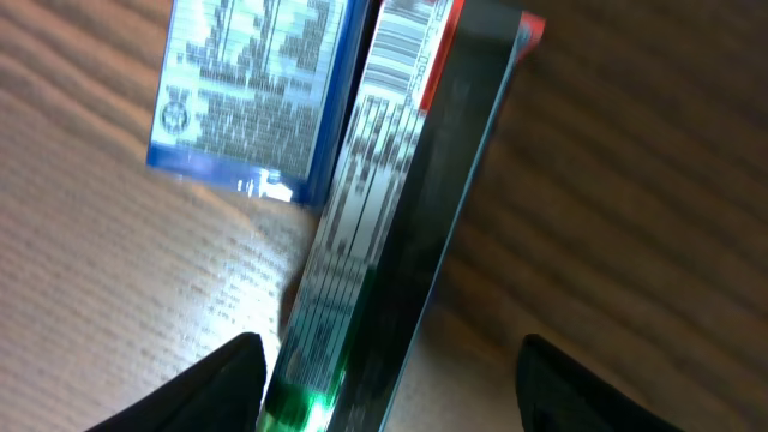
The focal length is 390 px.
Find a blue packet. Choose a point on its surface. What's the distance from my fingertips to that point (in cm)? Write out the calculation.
Where the fingertips would meet: pixel (384, 354), depth ≈ 9.5 cm
Blue packet: pixel (257, 76), depth ≈ 7.9 cm
Ahead = object depth − fingertip depth = 7.9 − 9.5 = -1.6 cm
Right of the fingertips ≈ -2.6 cm
Down from the fingertips ≈ -6.2 cm
Straight-line distance = √(ahead² + right² + down²) = √((-1.6)² + (-2.6)² + (-6.2)²) = 6.9 cm
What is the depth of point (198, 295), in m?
0.109
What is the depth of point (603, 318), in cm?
10.7
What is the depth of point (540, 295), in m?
0.106
